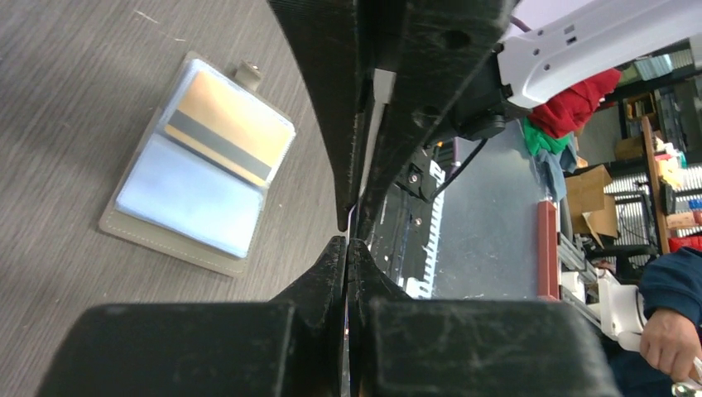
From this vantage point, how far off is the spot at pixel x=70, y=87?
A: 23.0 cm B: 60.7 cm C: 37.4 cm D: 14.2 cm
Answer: A: 23.0 cm
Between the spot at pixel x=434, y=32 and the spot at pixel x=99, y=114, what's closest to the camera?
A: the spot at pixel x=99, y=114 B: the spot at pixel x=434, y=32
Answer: B: the spot at pixel x=434, y=32
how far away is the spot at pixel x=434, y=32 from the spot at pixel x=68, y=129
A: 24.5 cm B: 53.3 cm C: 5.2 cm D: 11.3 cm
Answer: A: 24.5 cm
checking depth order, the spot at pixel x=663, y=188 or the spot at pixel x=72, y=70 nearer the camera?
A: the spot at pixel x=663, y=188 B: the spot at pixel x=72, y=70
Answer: B: the spot at pixel x=72, y=70
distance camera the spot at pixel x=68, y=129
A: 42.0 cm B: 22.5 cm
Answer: B: 22.5 cm
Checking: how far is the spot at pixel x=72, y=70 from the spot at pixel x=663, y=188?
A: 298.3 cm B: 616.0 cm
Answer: A: 298.3 cm
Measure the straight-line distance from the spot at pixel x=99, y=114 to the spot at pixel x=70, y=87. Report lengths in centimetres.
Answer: 2.2 cm
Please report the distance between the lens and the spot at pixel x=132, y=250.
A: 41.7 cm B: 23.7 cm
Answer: B: 23.7 cm
